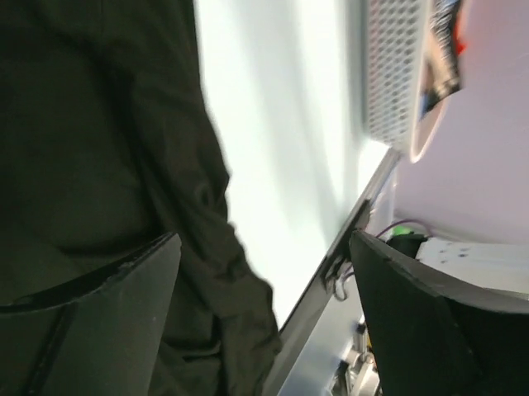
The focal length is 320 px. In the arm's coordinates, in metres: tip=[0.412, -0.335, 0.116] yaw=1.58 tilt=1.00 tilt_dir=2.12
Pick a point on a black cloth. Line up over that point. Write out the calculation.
Black cloth: at (108, 165)
Where the gripper would land: (143, 192)
Gap right in the picture ~ -0.016 m
Gap up in the picture ~ 0.020 m
Picture right, in the arm's axes = (cos(yaw), sin(yaw)) = (cos(1.58), sin(1.58)) = (-0.009, 1.000)
Picture up, in the arm's axes = (-sin(yaw), cos(yaw)) = (-1.000, -0.009)
Move = gap right * picture right + gap up * picture up = -0.016 * (-0.009, 1.000) + 0.020 * (-1.000, -0.009) = (-0.020, -0.016) m
Goal = tip + move = (0.412, -0.335) + (-0.020, -0.016) = (0.392, -0.351) m
Length of the move = sqrt((-0.020)**2 + (-0.016)**2) = 0.026 m
Lined up already (within 0.02 m)? 0.026 >= 0.02, so no
